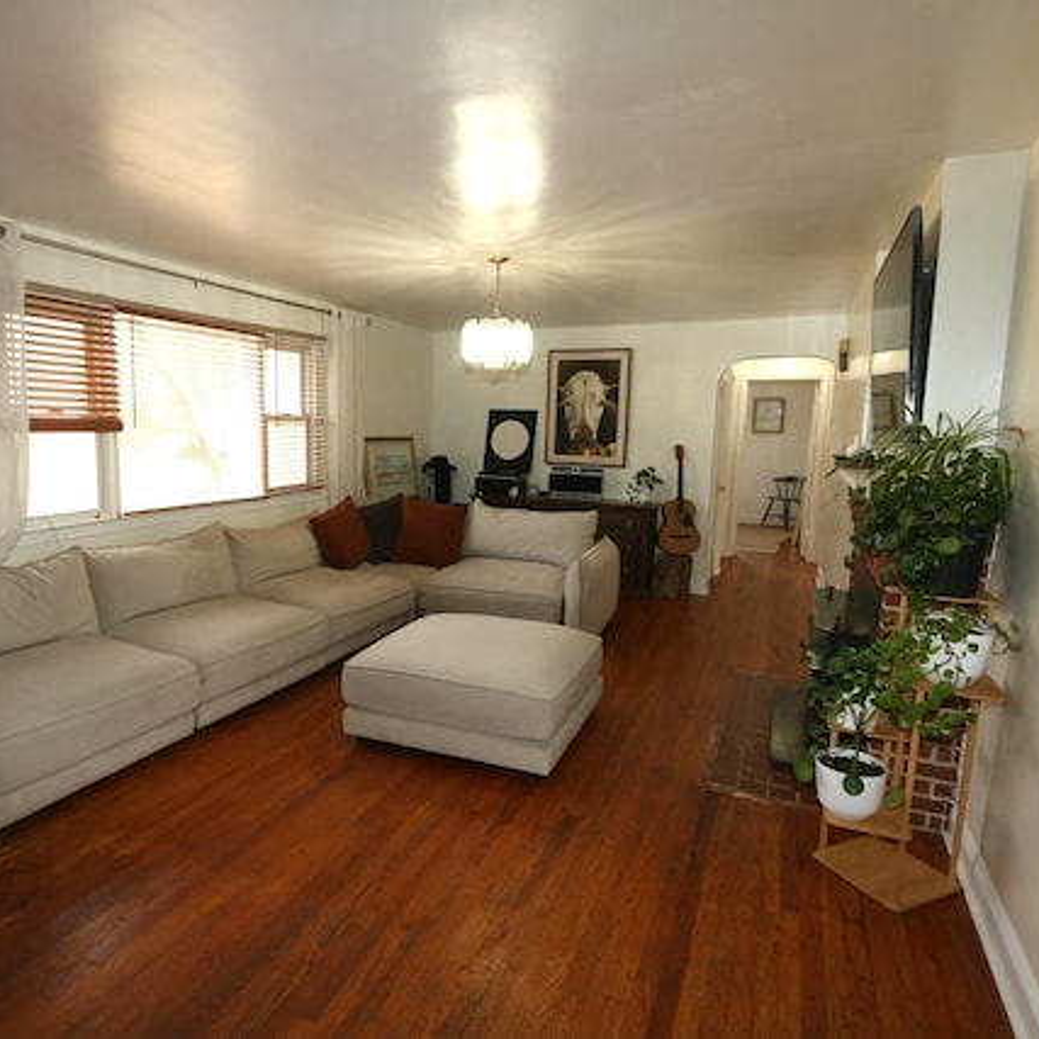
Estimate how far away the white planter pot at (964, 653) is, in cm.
198.5
